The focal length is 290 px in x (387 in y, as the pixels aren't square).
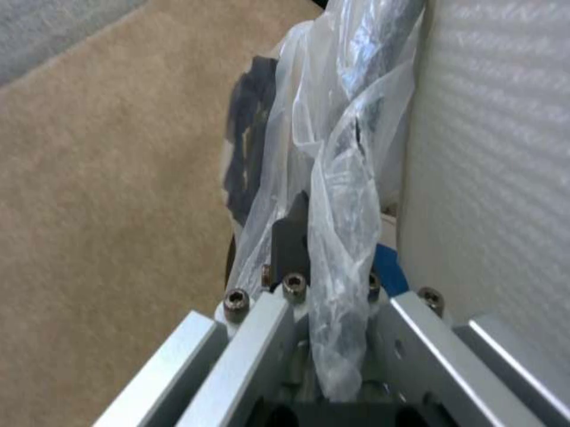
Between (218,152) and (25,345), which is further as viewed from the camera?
(218,152)

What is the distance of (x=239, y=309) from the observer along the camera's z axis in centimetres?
9.6

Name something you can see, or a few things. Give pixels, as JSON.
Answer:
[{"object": "clear bag", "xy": [338, 236]}]

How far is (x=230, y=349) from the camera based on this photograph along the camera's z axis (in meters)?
0.073

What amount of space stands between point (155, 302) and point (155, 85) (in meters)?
0.318

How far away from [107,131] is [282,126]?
0.407m

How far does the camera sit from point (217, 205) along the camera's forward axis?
46.4 cm

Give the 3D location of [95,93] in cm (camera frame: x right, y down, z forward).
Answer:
(-31.8, -15.4, 48.0)

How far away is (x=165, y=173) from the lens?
1.498ft

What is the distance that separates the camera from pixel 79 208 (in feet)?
1.274

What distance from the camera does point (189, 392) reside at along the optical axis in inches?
2.78

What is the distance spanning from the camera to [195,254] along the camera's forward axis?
415 mm

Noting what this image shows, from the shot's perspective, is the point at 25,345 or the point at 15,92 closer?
the point at 25,345

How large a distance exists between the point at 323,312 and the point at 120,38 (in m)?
0.636

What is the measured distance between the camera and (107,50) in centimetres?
53.2

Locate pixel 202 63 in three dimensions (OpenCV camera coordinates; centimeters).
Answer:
(-17.3, -23.9, 60.2)

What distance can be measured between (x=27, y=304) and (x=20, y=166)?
156 mm

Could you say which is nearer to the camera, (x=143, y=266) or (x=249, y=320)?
(x=249, y=320)
